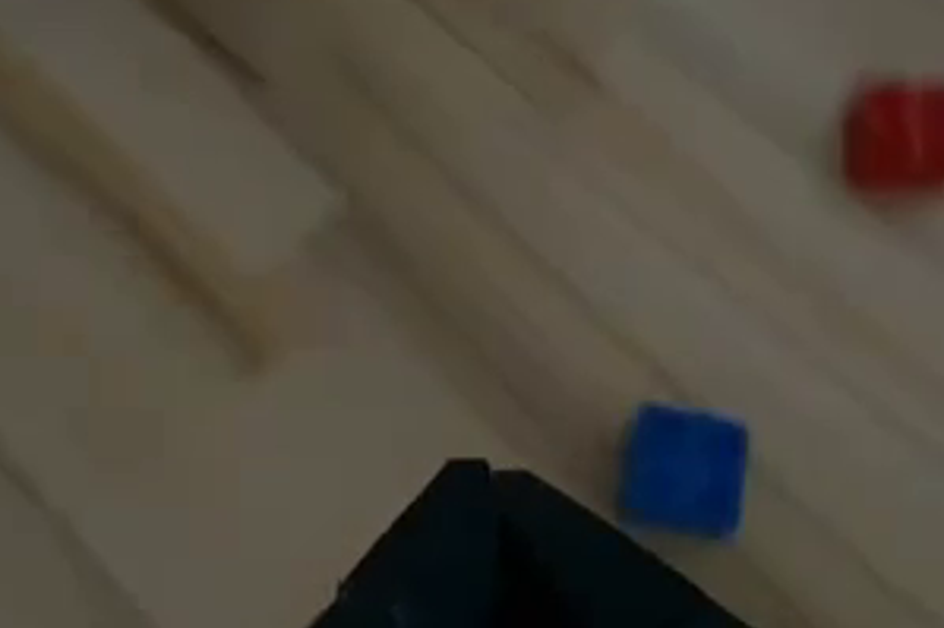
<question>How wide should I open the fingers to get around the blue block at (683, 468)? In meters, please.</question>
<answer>0.036 meters</answer>
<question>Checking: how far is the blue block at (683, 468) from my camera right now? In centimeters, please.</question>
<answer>29.2 centimeters</answer>
